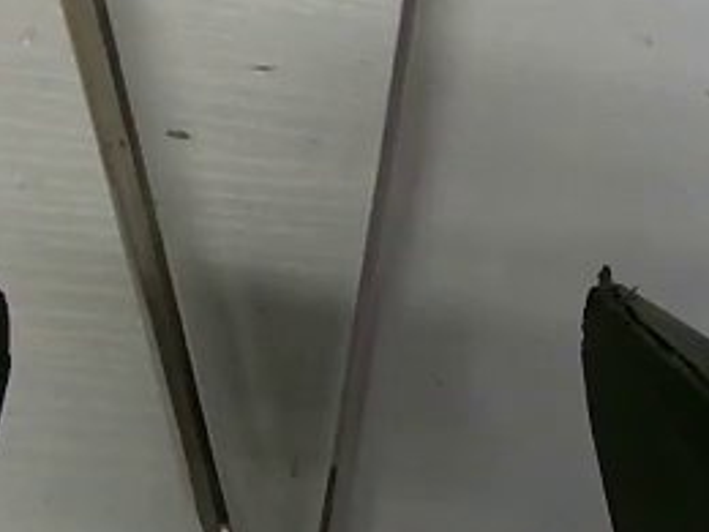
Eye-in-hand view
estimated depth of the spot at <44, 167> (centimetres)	21.5
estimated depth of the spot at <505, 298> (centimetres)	21.8
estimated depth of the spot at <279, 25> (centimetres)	20.5
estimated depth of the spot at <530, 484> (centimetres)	22.9
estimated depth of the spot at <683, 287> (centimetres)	21.7
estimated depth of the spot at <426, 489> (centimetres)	23.0
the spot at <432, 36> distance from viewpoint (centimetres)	20.5
